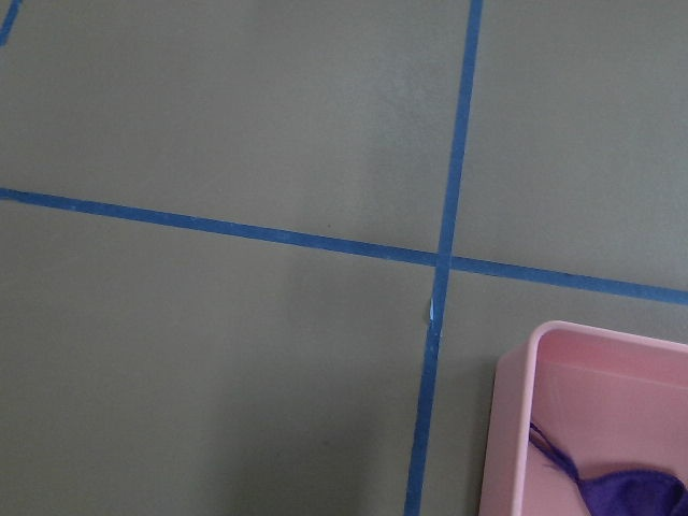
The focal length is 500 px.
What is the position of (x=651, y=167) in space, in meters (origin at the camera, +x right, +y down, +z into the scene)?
(0.231, -0.067, 0.373)

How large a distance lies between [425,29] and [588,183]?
0.593 ft

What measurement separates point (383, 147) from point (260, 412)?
0.216 m

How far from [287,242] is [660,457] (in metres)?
0.291

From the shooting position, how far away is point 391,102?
1.301ft

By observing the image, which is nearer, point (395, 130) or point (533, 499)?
point (533, 499)

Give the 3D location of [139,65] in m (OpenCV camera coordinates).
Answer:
(-0.173, -0.161, 0.417)

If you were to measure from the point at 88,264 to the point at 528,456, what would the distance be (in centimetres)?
34.3

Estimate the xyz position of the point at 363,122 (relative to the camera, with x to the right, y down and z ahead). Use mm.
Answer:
(15, -107, 394)

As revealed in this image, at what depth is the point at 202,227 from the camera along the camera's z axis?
380 millimetres

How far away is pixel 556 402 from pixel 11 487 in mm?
375

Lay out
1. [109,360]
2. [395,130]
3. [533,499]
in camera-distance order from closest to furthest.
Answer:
[533,499]
[109,360]
[395,130]

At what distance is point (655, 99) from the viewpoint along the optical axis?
0.386 metres

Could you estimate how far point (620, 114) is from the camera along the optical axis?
0.385 m

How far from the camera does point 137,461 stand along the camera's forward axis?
0.340 metres

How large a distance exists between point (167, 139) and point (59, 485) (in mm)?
263

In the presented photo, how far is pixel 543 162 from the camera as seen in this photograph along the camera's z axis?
37.8 cm

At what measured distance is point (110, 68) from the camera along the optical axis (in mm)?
418

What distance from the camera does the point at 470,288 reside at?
1.175 feet

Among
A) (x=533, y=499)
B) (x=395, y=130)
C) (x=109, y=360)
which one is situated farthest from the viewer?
(x=395, y=130)

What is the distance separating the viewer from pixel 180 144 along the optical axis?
0.398 m

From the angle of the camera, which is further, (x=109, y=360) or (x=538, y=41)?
(x=538, y=41)

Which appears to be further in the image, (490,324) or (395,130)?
(395,130)
